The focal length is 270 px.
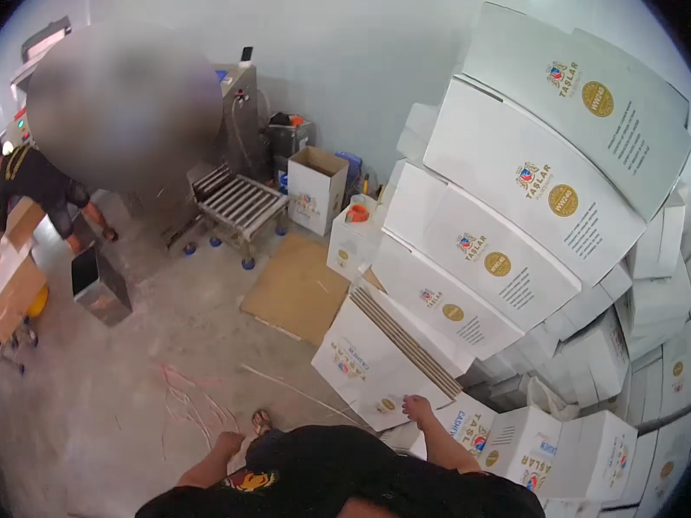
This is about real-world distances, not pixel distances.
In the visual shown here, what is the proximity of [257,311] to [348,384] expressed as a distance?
77.3cm

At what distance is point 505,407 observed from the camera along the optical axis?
1078 millimetres

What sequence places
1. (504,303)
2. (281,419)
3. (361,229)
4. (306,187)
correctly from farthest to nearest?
(306,187)
(361,229)
(281,419)
(504,303)

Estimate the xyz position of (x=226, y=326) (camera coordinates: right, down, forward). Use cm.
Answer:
(-77.1, 43.5, 156.3)

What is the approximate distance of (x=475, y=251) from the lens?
2.175 feet

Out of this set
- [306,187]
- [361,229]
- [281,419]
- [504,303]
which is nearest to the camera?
[504,303]

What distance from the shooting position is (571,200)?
0.433 m

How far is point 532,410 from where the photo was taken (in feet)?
2.539

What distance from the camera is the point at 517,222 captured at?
1.788 ft

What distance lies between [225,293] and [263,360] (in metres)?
0.528

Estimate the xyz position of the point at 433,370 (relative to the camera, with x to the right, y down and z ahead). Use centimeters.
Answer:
(32.6, 40.5, 87.5)

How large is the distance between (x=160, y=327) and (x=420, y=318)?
1679mm

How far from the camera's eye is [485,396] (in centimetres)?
127.2

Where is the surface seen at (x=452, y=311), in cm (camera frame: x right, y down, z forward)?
(35.5, 17.1, 81.6)

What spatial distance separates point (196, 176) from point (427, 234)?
5.395ft

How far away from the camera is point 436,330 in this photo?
0.879 metres

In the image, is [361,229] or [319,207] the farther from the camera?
[319,207]

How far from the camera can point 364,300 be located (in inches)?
40.94

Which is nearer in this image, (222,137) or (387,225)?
(387,225)

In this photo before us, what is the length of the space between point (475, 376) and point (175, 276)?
2.056m

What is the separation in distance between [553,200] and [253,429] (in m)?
1.565

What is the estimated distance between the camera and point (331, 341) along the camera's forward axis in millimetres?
1250
